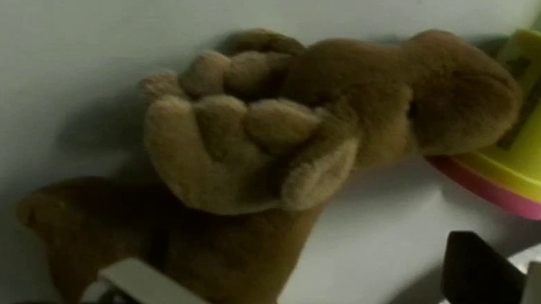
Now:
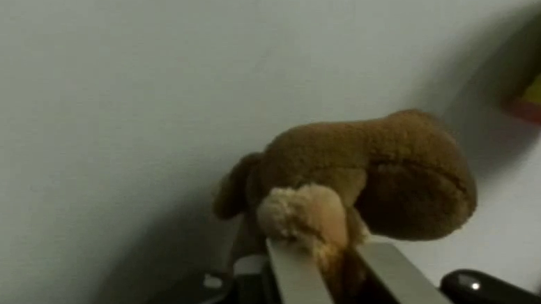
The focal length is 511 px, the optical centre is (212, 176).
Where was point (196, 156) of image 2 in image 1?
[68, 78]
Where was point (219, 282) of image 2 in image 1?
on the gripper
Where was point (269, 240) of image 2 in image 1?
on the gripper
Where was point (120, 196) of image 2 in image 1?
out of view
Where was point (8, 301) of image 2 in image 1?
out of view
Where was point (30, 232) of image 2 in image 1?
out of view
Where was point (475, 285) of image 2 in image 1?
on the gripper
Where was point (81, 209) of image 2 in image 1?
out of view
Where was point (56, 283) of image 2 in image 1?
out of view
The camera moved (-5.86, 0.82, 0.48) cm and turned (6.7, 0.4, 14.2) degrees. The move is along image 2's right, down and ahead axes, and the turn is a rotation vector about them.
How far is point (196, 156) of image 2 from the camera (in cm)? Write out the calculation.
Same point in image 1: (68, 78)
Lens distortion: small
With the camera's turn undone = (68, 78) rotated by (-6.7, -0.4, -14.2) degrees = (54, 176)
Shift in x = 54 - 196 = -142 px
Pixels from centre = 54 - 212 = -158 px
Depth = (focal length * move right - pixels from centre * move ahead) / shift = (511 * (-5.86) - (-158) * 0.48) / (-142) = (-2994.46 - (-75.84)) / (-142) = -2918.62 / (-142) = 20.6 cm
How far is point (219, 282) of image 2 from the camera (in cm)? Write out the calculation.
Same point in image 1: it moves with the camera, so can't triangulate
Depth by eye: about 11.9 cm
